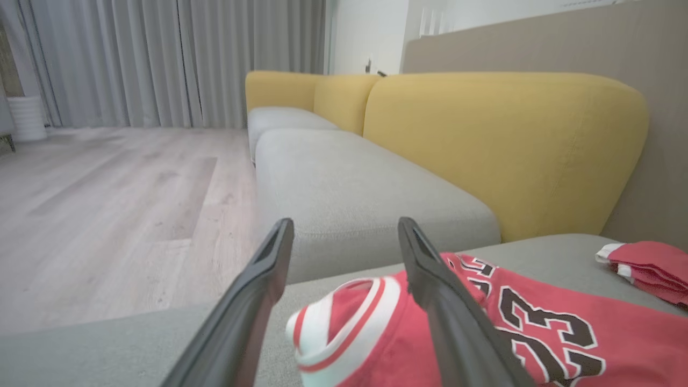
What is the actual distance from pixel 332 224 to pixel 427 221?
0.211 metres

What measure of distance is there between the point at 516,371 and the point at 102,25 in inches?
148.08

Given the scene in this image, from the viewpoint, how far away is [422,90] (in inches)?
40.14

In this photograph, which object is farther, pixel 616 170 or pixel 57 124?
pixel 57 124

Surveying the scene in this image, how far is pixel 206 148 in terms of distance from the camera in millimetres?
2194

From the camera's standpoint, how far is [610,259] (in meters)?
0.360

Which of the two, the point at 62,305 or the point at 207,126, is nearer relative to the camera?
the point at 62,305

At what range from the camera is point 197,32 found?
266.8 cm

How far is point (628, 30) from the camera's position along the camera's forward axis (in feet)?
2.097

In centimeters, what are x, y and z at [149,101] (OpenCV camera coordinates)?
(-209.7, -111.9, 275.6)

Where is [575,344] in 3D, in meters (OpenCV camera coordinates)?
(0.182, 0.110, 0.197)

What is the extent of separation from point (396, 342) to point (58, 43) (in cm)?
384.8

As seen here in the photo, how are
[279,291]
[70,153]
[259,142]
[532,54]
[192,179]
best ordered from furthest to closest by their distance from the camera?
[70,153]
[192,179]
[259,142]
[532,54]
[279,291]

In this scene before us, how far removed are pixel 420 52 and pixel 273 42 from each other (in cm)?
214.5

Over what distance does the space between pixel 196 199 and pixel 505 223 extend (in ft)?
4.387

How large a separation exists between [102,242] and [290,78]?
204.1 cm

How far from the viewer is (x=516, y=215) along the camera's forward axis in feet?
2.165

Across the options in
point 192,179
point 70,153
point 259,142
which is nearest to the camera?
point 259,142

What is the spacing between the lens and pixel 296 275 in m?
0.487

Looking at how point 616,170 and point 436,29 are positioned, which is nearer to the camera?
point 616,170

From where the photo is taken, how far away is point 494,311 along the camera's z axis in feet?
0.709

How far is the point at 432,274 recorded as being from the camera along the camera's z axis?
0.265 feet

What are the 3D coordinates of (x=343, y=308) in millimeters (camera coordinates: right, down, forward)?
(0, 63, 159)
